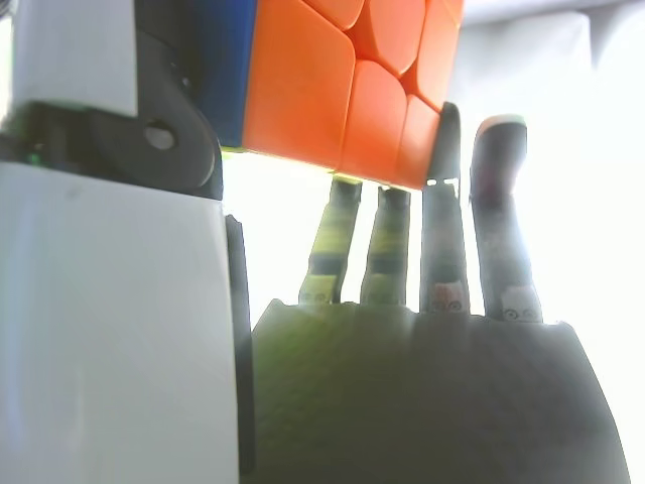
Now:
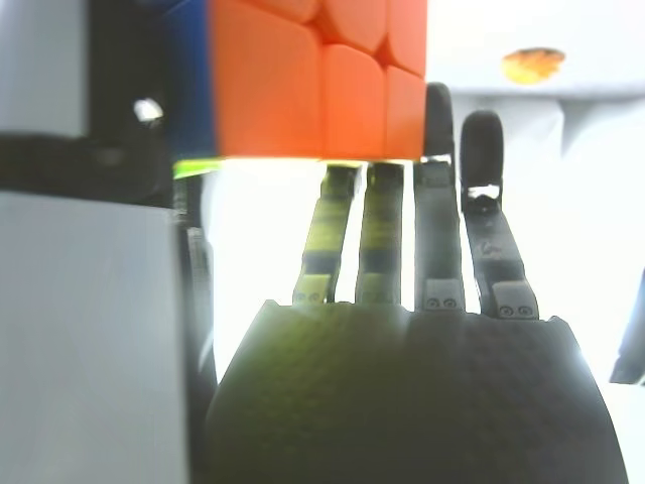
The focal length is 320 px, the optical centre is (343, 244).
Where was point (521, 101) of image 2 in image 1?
[534, 23]
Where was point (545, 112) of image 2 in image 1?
[562, 30]
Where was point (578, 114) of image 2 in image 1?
[599, 24]
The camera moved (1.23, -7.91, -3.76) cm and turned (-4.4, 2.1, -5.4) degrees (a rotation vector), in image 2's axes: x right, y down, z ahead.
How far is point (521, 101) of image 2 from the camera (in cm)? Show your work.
Match in image 1: (534, 23)
Lens distortion: too large to triangulate
Estimated depth ~ 35.7 cm
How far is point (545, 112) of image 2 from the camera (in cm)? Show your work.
Match in image 1: (562, 30)
Lens distortion: too large to triangulate
Estimated depth ~ 35.0 cm
